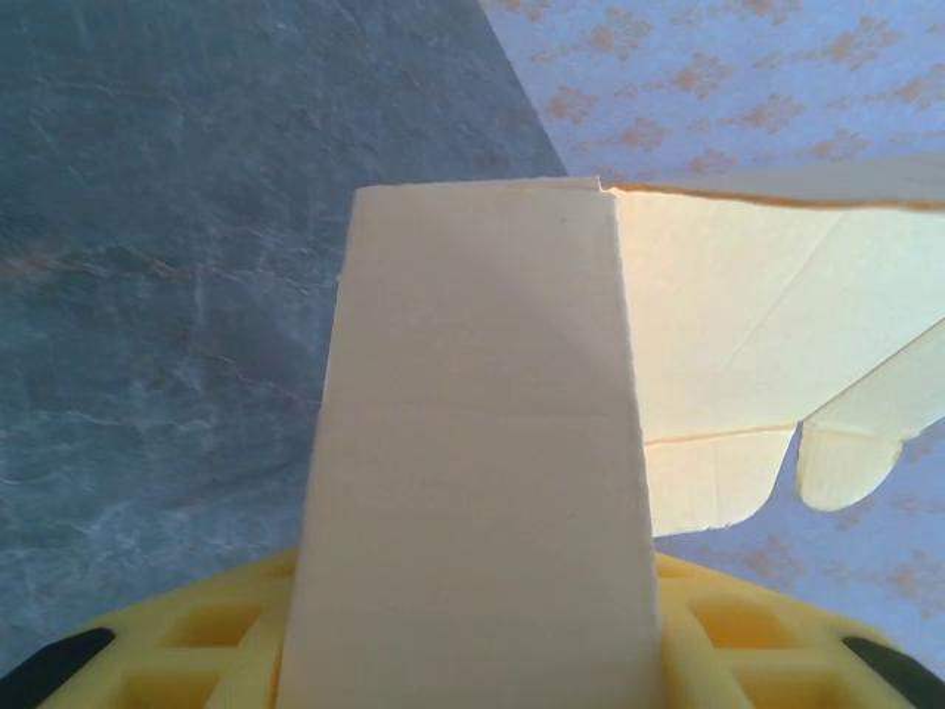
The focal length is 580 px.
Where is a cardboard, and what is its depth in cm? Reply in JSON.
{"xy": [477, 569], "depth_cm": 6.1}
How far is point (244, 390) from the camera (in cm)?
24.8
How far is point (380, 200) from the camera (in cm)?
7.9
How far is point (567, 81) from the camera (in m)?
0.560
